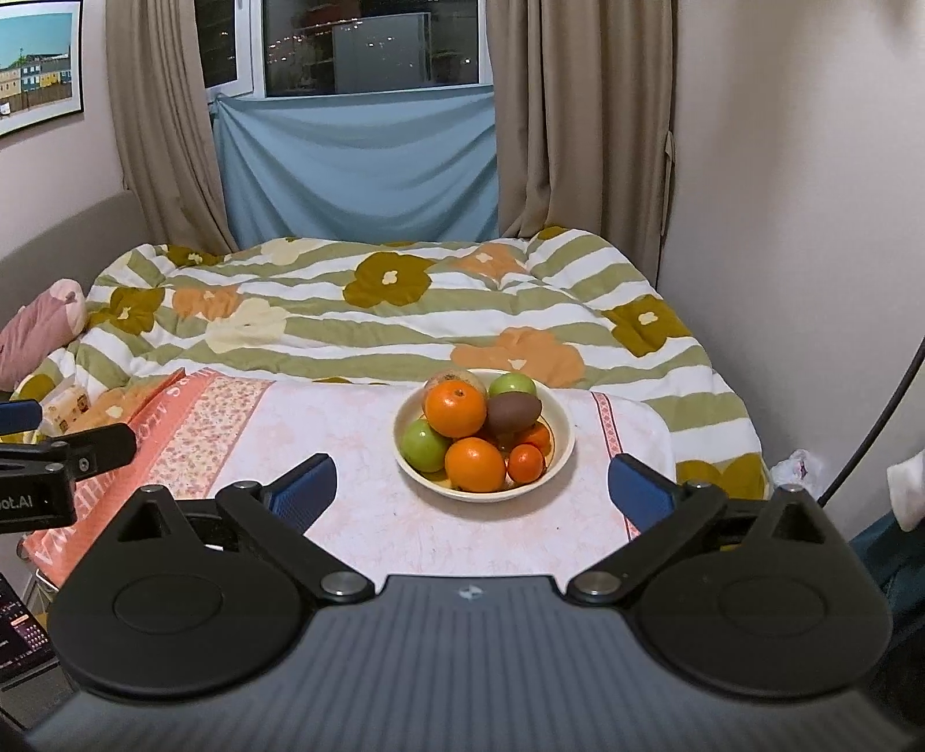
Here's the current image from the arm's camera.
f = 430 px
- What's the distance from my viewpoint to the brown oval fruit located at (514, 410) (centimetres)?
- Approximately 43 centimetres
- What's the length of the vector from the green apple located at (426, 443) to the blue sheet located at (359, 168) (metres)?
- Approximately 1.44 metres
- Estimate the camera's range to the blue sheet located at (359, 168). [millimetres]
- Approximately 1531 millimetres
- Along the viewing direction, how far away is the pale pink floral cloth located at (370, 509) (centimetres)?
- Approximately 41 centimetres
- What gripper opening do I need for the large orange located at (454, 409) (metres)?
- Approximately 0.06 metres
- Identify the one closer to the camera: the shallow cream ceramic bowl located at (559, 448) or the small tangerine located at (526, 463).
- The small tangerine
